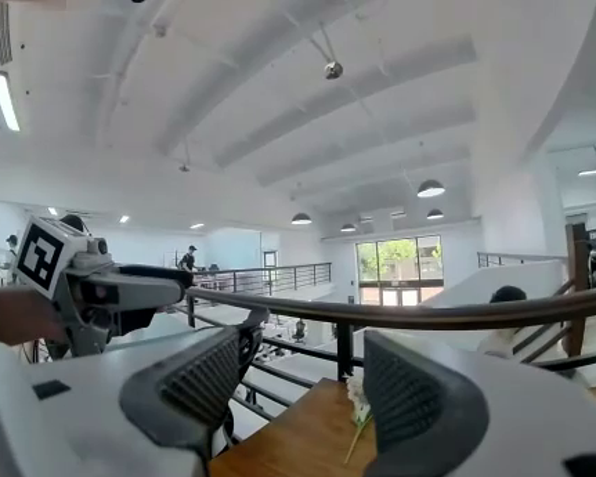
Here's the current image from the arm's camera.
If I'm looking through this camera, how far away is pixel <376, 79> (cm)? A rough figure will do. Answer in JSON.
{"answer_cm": 250}
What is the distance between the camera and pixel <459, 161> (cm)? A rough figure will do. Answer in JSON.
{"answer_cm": 406}
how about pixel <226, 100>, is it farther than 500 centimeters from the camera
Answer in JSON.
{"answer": false}
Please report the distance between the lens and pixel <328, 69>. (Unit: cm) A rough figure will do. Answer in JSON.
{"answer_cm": 154}
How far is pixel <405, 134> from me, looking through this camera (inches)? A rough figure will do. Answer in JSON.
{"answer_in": 142}
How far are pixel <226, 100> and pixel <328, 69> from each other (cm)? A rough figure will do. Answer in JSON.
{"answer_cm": 176}
